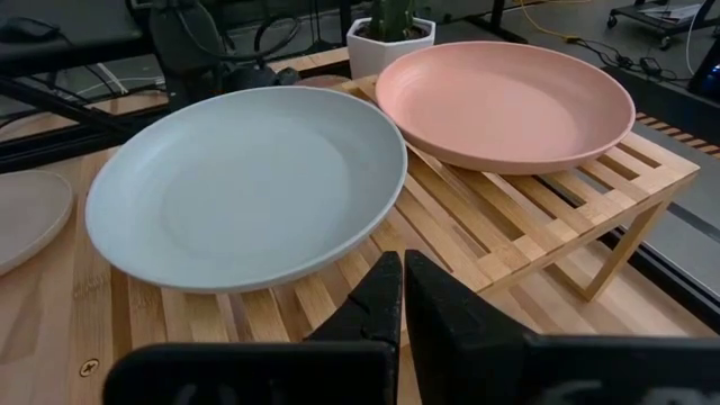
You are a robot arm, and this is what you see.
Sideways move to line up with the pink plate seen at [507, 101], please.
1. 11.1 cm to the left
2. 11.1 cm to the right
2

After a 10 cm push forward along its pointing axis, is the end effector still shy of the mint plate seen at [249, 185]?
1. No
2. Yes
2

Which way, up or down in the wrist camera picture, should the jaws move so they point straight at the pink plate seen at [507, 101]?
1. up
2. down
1

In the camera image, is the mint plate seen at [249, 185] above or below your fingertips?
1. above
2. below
1

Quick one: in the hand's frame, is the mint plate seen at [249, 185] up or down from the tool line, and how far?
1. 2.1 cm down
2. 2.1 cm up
1

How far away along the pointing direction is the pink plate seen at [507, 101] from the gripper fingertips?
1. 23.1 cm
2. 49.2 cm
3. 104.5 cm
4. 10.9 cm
1

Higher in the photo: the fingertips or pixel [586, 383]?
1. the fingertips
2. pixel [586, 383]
1

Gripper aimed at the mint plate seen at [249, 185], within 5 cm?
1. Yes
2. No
2

